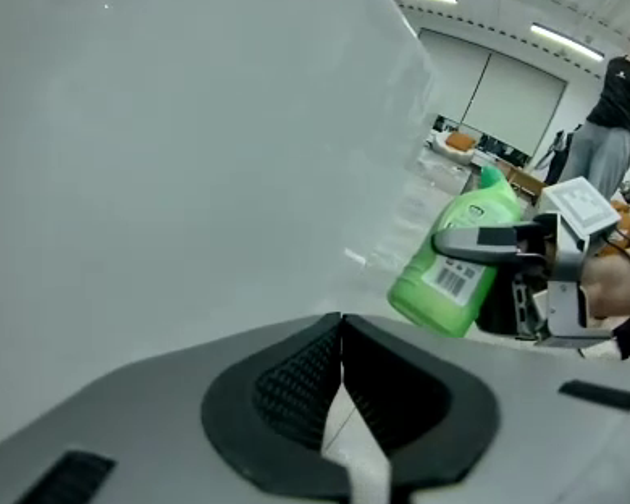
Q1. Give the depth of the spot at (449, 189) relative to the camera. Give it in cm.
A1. 202.1

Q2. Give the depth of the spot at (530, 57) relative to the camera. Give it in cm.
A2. 276.3

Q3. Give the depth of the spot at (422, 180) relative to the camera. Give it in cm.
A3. 198.4

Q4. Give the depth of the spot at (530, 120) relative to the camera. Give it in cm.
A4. 341.6

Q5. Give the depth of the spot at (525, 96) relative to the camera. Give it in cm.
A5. 324.9

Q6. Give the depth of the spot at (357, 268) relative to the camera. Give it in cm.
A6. 72.5

